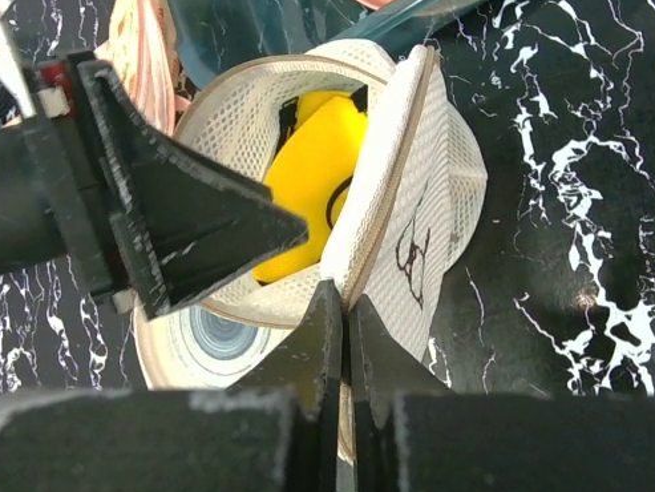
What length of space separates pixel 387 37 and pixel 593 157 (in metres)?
0.159

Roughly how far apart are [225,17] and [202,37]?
0.099 ft

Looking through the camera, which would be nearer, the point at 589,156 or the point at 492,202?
the point at 589,156

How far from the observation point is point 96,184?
19.9cm

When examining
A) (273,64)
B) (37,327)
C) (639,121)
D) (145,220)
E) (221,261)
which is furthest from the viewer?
(37,327)

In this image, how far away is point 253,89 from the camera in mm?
302

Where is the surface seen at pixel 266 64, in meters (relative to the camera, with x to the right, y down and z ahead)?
(-0.033, -0.099, 0.284)

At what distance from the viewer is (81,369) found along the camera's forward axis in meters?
0.542

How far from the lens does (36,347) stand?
582 mm

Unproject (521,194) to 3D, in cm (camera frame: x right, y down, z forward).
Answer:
(13.1, -3.5, 34.5)

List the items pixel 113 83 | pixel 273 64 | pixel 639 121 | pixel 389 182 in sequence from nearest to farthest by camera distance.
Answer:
pixel 389 182, pixel 113 83, pixel 273 64, pixel 639 121

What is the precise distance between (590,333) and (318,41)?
309 mm

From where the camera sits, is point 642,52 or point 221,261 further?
point 642,52

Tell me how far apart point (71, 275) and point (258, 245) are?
401 millimetres

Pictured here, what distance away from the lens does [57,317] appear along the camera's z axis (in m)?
0.568

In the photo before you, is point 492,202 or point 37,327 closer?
point 492,202

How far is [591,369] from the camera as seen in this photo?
1.033 feet

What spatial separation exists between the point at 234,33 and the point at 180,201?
0.321 m

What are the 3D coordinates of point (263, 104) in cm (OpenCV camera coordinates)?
(-3.8, -8.6, 31.6)

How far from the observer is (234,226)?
234 mm

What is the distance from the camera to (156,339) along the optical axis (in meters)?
0.475

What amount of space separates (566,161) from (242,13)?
32.0 cm

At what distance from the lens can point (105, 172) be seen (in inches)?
7.63
